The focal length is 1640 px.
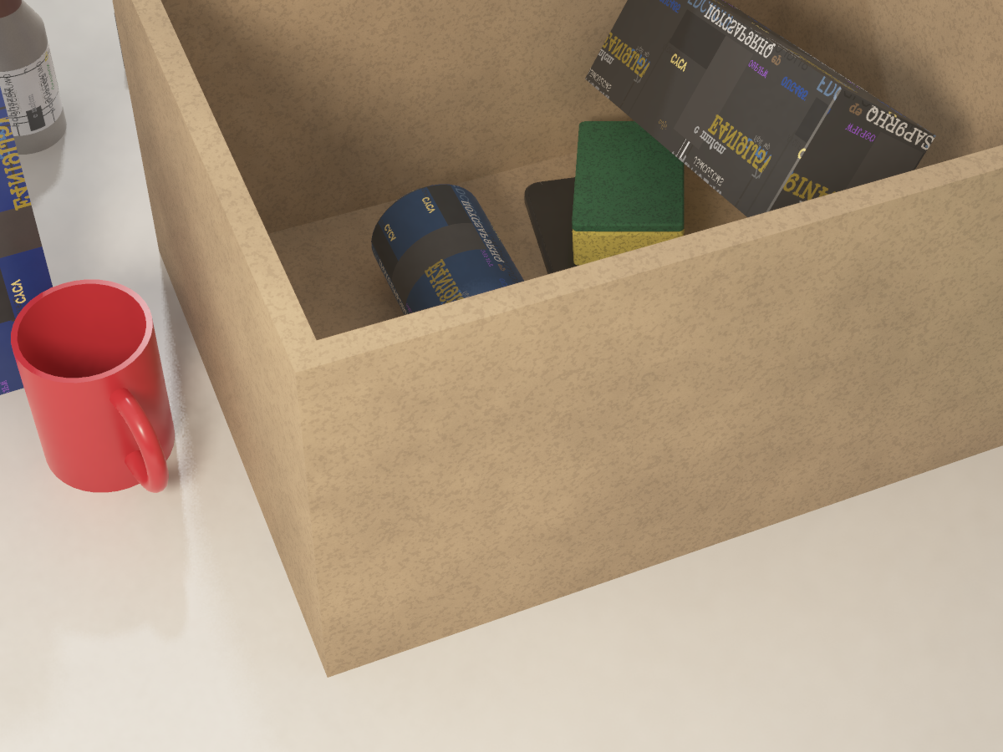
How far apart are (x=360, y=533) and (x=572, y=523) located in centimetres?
11.1

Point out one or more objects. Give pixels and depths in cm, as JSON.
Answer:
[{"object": "mug", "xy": [99, 404], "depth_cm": 78.0}]

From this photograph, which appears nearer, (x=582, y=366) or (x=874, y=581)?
(x=582, y=366)

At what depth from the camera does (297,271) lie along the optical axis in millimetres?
931

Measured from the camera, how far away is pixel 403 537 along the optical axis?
706mm

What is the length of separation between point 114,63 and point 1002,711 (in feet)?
2.177

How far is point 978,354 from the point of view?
787 millimetres

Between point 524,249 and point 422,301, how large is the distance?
11.6 centimetres

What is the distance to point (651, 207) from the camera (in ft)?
2.973

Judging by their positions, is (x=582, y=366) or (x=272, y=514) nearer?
(x=582, y=366)

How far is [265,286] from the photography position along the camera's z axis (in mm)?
626

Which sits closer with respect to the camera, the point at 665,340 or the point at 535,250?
the point at 665,340

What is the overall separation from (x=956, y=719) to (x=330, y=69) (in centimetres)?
45.9

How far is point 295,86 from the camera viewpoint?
0.879m

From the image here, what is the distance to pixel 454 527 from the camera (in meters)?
0.716

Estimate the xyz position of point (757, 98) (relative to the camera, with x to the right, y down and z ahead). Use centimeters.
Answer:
(12.4, -13.5, 79.5)

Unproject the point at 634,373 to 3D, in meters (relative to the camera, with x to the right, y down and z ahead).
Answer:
(0.056, -0.001, 0.684)

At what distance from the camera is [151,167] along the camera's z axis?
85.5 centimetres
